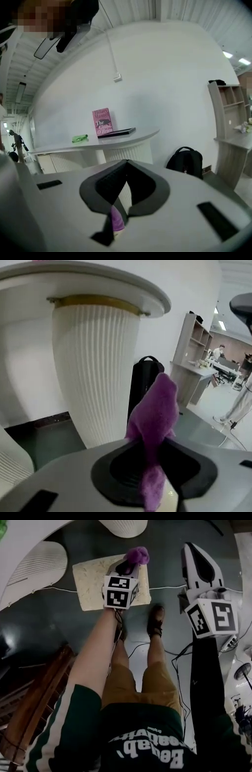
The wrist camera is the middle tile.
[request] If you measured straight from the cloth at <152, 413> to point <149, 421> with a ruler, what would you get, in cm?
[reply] 0.9
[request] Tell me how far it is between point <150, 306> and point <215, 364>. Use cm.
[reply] 357.9
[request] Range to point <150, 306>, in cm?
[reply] 17.9
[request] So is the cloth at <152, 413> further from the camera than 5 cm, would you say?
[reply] yep
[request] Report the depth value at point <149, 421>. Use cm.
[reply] 8.5
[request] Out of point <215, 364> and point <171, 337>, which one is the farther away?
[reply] point <215, 364>
